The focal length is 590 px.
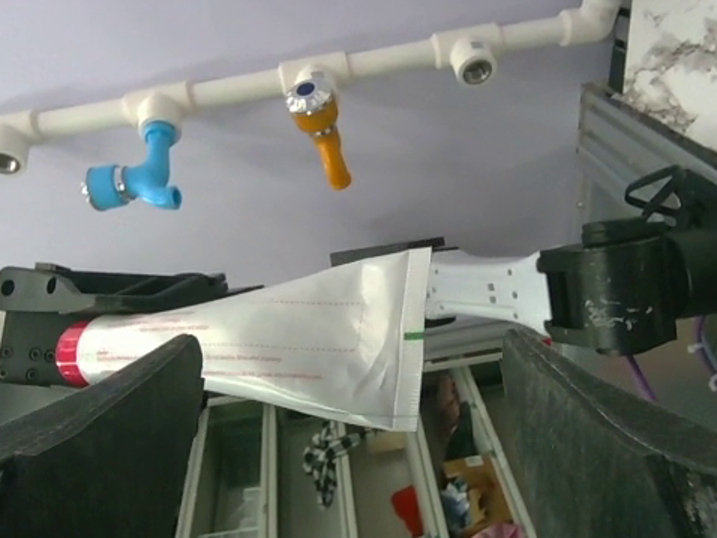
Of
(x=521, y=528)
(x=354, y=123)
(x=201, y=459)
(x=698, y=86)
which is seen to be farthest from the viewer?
(x=201, y=459)

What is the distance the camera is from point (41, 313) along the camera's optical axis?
11.35 inches

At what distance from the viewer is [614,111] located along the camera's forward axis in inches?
22.65

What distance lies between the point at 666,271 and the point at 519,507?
200.6 centimetres

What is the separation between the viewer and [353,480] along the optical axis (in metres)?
2.48

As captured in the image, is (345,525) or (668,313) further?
(345,525)

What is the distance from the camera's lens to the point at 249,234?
0.69 meters

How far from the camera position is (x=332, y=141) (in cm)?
49.0

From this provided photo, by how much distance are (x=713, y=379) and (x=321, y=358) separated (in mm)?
427

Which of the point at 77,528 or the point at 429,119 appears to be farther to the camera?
the point at 429,119

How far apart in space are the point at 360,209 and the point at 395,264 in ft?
1.71

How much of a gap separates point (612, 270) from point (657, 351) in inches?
9.48

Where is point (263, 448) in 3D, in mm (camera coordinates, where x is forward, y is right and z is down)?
(2533, -408, 772)

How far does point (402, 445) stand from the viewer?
2691mm

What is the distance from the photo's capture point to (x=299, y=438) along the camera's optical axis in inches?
105.17

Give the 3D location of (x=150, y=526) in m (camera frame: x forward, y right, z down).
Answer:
(0.112, -0.040, 0.049)

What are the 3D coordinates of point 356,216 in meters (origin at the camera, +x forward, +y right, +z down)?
(0.688, -0.002, -0.061)

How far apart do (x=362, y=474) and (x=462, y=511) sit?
548 mm

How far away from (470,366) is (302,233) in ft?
7.78

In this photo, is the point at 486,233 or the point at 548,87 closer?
the point at 548,87

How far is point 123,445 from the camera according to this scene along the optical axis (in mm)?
101

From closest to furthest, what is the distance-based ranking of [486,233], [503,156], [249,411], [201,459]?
1. [503,156]
2. [486,233]
3. [201,459]
4. [249,411]

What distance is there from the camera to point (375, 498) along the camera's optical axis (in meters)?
2.52
